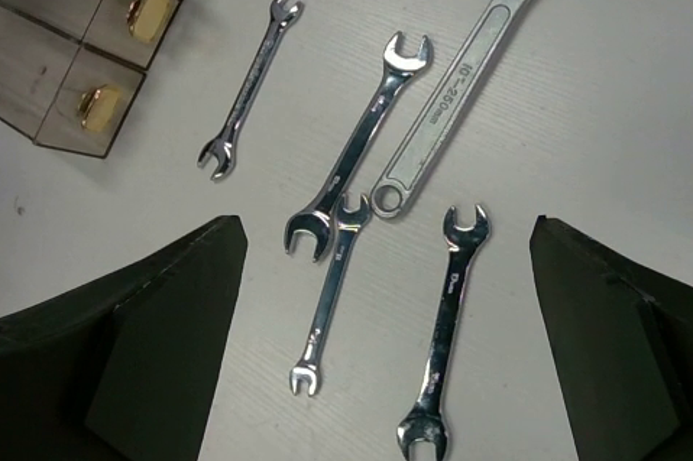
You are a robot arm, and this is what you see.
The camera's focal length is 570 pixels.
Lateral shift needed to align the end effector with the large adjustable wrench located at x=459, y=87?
Right: 1.9 inches.
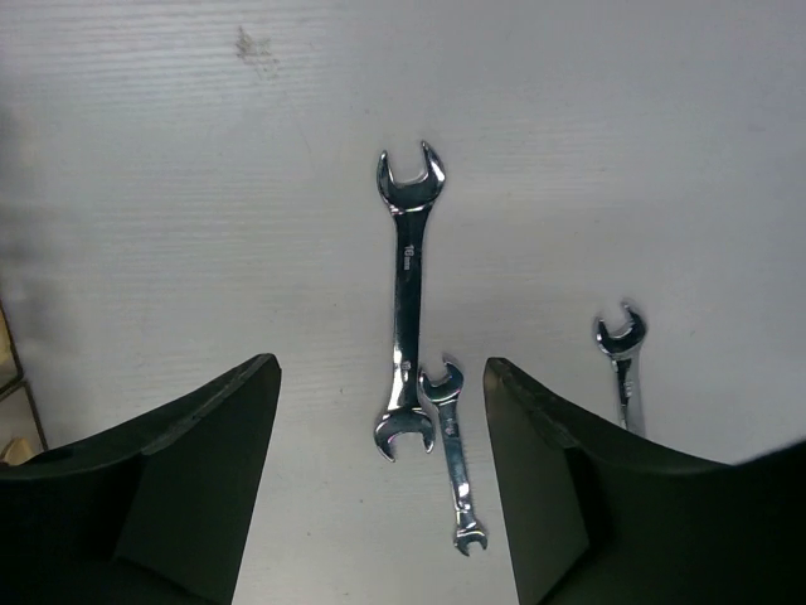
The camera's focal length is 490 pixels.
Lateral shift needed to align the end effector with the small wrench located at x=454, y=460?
Right: 1.5 inches.
